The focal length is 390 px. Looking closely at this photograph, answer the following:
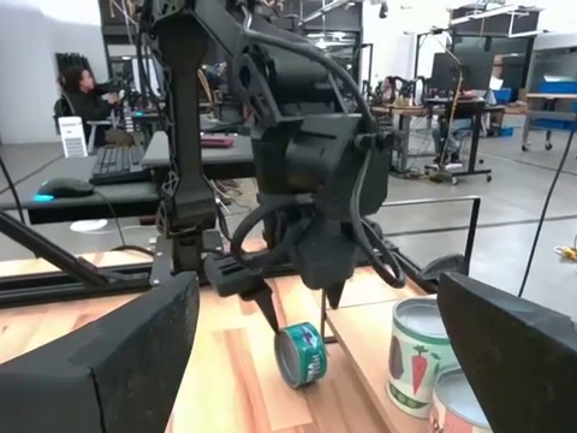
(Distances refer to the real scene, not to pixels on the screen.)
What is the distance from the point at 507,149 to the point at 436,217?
108.69 inches

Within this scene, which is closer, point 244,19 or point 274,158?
point 274,158

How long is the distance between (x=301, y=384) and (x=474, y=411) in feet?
0.64

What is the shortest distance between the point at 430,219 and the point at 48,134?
16.768 ft

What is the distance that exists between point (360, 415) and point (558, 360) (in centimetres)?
37.2

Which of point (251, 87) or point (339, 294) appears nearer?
point (251, 87)

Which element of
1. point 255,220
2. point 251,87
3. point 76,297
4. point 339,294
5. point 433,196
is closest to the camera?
point 251,87

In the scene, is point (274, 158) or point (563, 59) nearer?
point (274, 158)

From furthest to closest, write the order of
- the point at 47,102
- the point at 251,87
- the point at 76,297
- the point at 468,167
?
the point at 47,102
the point at 468,167
the point at 76,297
the point at 251,87

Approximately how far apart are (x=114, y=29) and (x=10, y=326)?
5.50 m

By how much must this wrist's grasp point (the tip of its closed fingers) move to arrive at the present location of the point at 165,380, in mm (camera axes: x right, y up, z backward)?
(-37, -16, 26)

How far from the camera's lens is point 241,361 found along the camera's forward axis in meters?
0.47

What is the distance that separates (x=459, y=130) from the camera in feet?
13.69

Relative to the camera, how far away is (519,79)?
4.86m

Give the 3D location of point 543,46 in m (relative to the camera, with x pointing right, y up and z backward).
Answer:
(3.107, 2.067, -4.701)

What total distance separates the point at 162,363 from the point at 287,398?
370mm

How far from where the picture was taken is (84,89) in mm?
3504

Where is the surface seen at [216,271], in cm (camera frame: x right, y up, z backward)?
(-6.5, -5.0, -35.7)

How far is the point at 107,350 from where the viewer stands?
0.06 metres

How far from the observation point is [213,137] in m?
1.15

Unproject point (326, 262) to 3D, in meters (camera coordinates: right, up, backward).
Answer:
(0.032, -0.039, -0.329)

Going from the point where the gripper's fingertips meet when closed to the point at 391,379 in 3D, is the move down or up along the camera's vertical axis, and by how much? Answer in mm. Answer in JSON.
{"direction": "down", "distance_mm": 128}

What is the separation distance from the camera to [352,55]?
4921 mm

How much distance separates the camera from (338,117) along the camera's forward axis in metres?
0.29

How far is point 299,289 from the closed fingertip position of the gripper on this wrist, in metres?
0.53

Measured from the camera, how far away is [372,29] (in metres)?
4.88

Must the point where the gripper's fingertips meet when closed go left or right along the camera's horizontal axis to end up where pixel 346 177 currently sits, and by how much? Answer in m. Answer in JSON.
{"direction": "right", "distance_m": 0.032}
